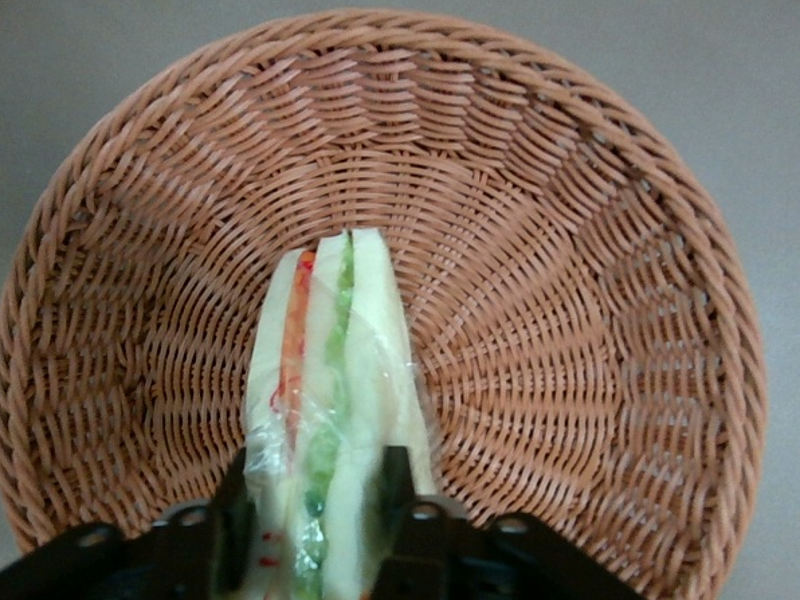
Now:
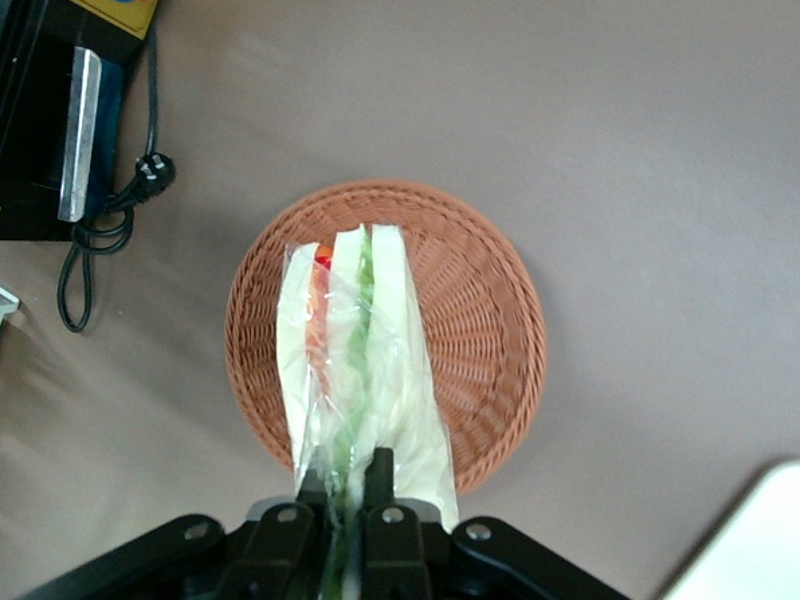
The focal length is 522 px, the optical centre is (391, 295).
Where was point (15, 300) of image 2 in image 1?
out of view
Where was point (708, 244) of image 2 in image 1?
out of view
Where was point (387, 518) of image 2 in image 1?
on the gripper
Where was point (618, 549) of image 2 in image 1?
out of view
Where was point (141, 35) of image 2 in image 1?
out of view
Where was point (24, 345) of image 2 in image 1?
out of view
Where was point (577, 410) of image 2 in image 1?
[728, 584]
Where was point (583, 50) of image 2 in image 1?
out of view
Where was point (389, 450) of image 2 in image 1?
moved
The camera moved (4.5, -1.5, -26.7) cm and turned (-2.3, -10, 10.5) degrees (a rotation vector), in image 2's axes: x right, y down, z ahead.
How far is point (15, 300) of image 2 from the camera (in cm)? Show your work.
In image 1: out of view, so can't triangulate
Depth ≈ 61.3 cm
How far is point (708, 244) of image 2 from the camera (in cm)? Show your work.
In image 1: out of view, so can't triangulate
Depth ≈ 44.0 cm
